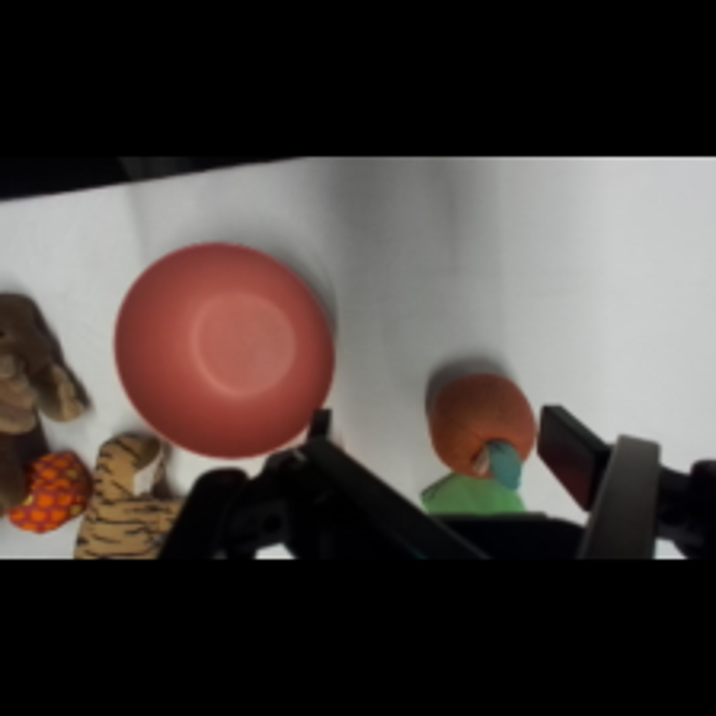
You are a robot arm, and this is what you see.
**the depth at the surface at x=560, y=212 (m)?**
0.348 m from the camera.

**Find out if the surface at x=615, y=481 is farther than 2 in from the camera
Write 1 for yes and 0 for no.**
1

